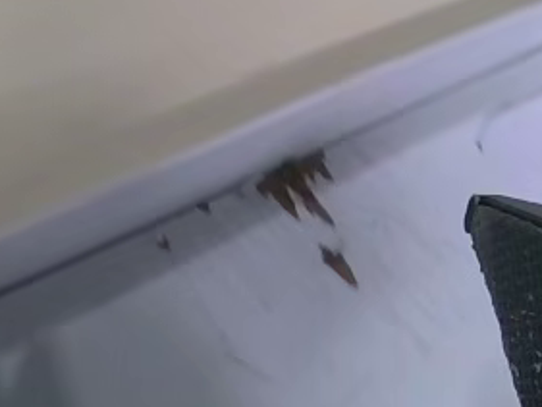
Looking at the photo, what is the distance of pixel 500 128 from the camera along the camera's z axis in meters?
0.199

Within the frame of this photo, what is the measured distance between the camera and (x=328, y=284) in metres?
0.157

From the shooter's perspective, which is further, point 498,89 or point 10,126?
point 498,89

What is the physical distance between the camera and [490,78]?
8.17 inches

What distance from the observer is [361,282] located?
0.526ft

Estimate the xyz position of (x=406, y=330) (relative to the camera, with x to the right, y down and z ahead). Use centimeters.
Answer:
(2.6, 2.5, 15.9)

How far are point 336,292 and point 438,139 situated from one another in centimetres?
5.3

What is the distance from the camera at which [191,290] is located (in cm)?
14.6

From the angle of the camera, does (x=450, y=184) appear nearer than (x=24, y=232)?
No

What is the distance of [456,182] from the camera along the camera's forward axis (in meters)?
0.184

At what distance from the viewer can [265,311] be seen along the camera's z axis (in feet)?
0.491

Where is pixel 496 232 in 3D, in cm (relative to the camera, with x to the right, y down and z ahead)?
(2.8, 0.4, 10.2)

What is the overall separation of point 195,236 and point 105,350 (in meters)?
0.030

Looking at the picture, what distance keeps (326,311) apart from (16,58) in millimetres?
85

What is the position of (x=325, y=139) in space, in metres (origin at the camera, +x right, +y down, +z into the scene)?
(0.012, -0.014, 0.174)

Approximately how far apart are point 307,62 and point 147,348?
86mm

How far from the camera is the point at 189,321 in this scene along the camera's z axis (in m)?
0.143

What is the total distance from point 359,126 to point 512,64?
5.6 centimetres

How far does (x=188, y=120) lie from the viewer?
16.8cm
